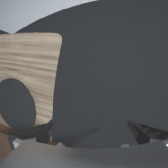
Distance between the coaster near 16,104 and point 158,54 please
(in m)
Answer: 0.218 m
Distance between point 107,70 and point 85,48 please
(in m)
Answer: 0.038 m
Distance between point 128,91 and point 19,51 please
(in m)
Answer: 0.162 m
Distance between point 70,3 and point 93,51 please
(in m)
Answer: 1.197 m
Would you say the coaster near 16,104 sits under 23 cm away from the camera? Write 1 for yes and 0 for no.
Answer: 1
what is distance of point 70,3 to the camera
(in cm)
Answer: 93.8 cm
